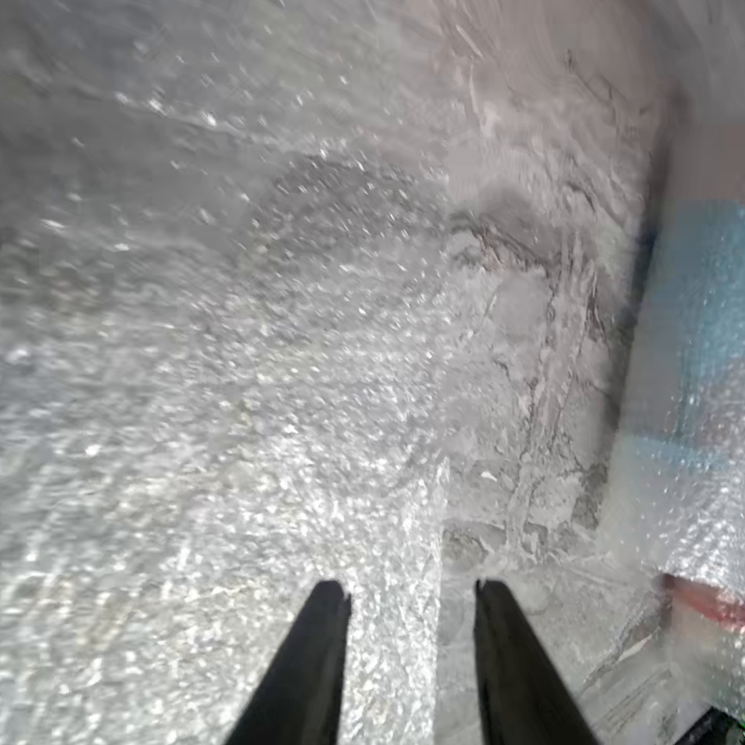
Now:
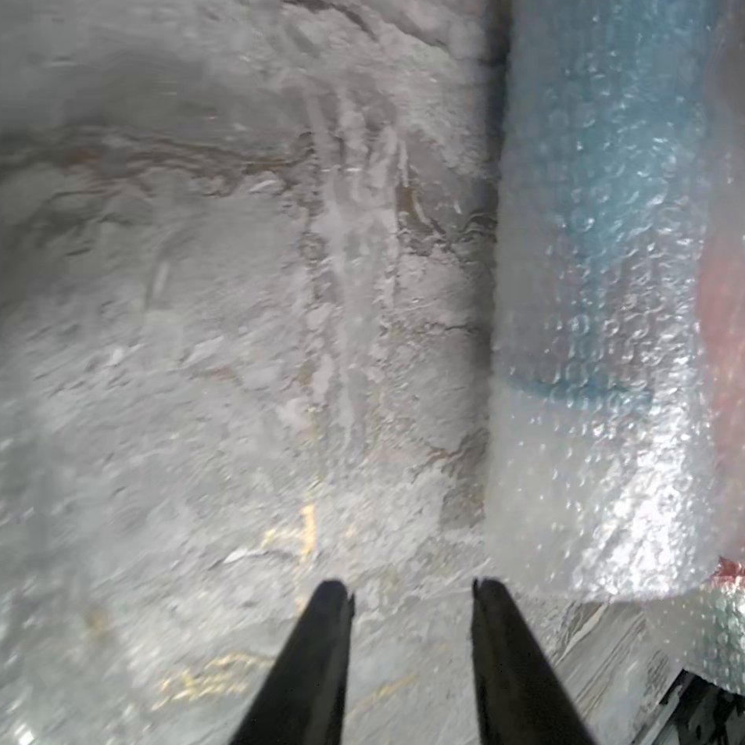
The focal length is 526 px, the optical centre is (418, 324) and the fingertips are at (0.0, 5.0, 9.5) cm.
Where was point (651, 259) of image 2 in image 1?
[741, 373]
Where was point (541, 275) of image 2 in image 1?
[673, 367]
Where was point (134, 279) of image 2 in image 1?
[484, 299]
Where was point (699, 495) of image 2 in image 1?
out of view
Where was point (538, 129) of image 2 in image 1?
[679, 286]
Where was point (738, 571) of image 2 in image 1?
out of view
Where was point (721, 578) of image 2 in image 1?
[740, 622]
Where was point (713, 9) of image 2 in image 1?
out of view
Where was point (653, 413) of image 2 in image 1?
[732, 463]
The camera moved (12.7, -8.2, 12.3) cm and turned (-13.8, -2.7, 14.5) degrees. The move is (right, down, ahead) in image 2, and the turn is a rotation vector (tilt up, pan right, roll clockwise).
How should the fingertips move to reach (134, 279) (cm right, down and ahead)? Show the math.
In image 1: (484, 299)
Lens distortion: small
Corrected for the turn = (484, 299) rotated by (13.8, 2.7, -14.5) degrees = (487, 149)
Shift in x = 487 - 134 = 353 px
Pixels from centre = 487 - 418 = 69 px
Depth = (focal length * move right - pixels from centre * move ahead) / shift = (526 * 12.7 - 69 * 12.3) / 353 = (6680.2 - 848.7) / 353 = 5831.5 / 353 = 16.5 cm
Right of the camera = (x - centre x) * depth / focal length = (134 - 418) * 16.5 / 526 = -8.9 cm
Down from the camera = (y - centre y) * depth / focal length = (279 - 324) * 16.5 / 526 = -1.4 cm
From the fingertips = (right, down, depth) - fingertips = (-8.9, -1.4, 16.5) - (0.0, 5.0, 9.5) = (-8.9, -6.4, 7.0) cm
Would the fingertips close on that exact spot? no
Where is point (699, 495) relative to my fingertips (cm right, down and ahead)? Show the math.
In image 1: out of view, so can't triangulate
Estimated depth ~ 21.8 cm
Right of the camera ~ 11.7 cm
Down from the camera ~ 6.6 cm
From the fingertips = (right, down, depth) - fingertips = (11.7, 6.6, 21.8) - (0.0, 5.0, 9.5) = (11.7, 1.6, 12.3) cm
Would the fingertips close on that exact spot? no
